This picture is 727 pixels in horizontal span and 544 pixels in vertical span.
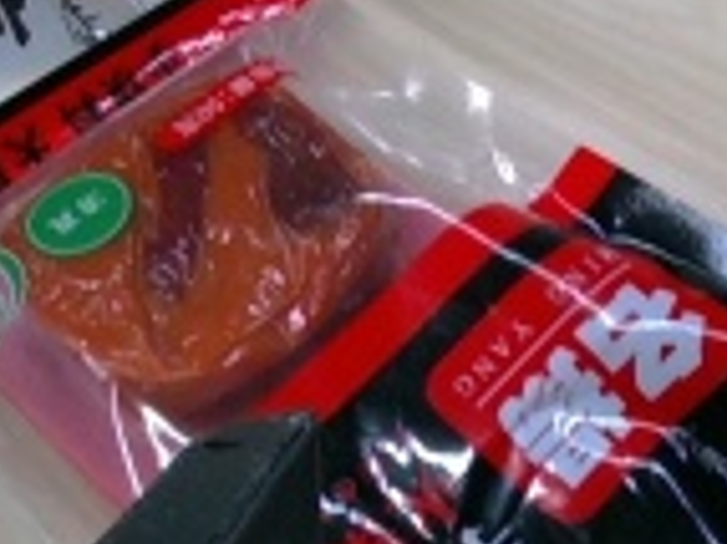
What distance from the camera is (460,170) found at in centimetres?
20.9

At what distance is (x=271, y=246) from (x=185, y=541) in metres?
0.105

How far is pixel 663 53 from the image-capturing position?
0.218m

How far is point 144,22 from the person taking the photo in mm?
230

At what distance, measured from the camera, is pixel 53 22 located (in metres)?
0.244

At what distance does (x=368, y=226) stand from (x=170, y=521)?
10.4 cm

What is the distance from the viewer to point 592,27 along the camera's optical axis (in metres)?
0.227

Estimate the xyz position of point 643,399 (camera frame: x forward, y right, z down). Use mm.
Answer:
(158, 41, 19)

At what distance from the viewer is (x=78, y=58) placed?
226mm

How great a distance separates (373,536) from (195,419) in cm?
3.2

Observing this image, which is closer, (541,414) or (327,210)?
(541,414)

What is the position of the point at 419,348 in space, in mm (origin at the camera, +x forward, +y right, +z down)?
(165, 9, 11)

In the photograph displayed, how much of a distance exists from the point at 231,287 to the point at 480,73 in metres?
0.077

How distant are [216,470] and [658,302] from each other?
95mm

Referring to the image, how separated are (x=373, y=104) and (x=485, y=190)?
1.29 inches

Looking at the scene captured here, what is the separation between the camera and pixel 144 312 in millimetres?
175

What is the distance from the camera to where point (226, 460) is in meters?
0.089

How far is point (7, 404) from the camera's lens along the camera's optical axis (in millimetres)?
196

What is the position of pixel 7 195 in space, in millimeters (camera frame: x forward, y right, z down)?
(203, -59, -12)
